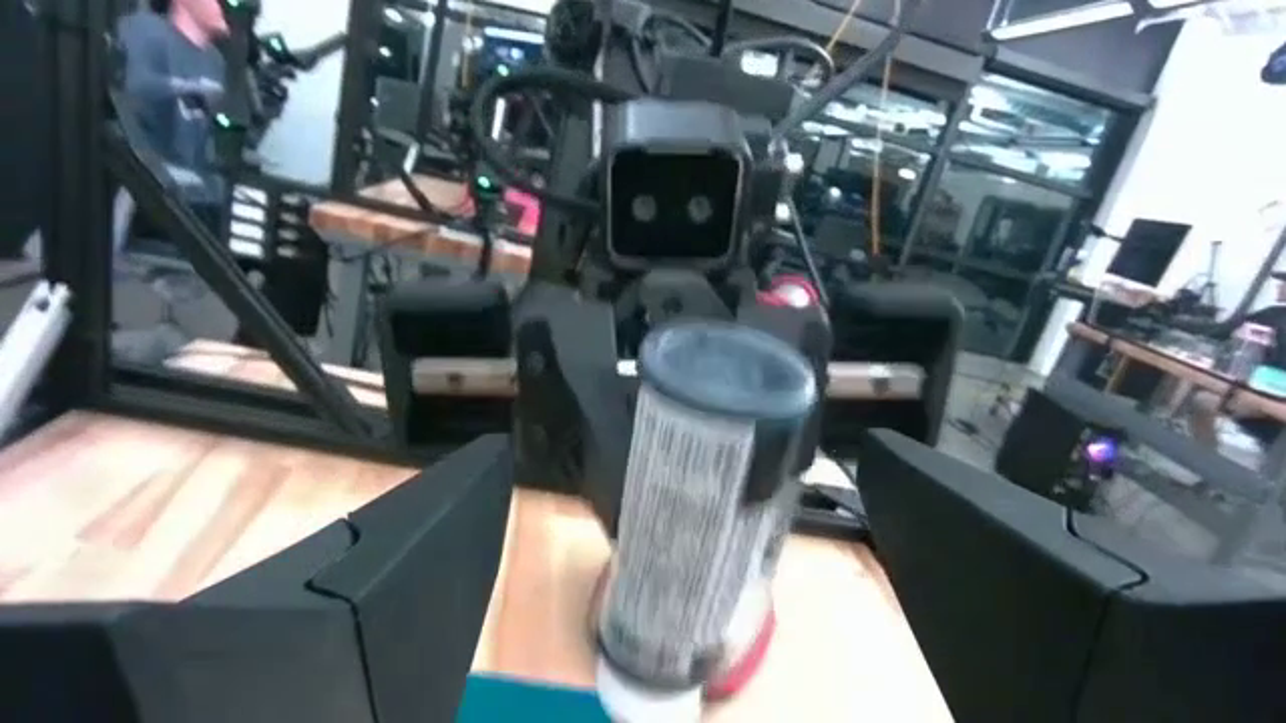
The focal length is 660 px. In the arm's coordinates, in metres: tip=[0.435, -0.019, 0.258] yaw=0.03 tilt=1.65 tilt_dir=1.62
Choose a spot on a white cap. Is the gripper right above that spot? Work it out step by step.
White cap: pixel (631, 695)
Where the gripper would land: (704, 467)
Error right in the image ≈ 0.000 m
Error up in the image ≈ 0.015 m, ignoring height (the point only appears below the landing spot because of the viewpoint)
Image right, in the arm's axes = (cos(yaw), sin(yaw)) = (cos(0.03), sin(0.03)) = (1.000, 0.030)
Image up, in the arm's axes = (-sin(yaw), cos(yaw)) = (-0.030, 1.000)
Move = error right × image right + error up × image up = 0.000 × (1.000, 0.030) + 0.015 × (-0.030, 1.000) = (0.000, 0.015) m
Target = tip + move = (0.435, -0.019) + (0.000, 0.015) = (0.435, -0.004) m
Length of the move = √(0.000² + 0.015²) = 0.015 m
Lined up (within 0.02 m)? 0.015 < 0.02, so yes
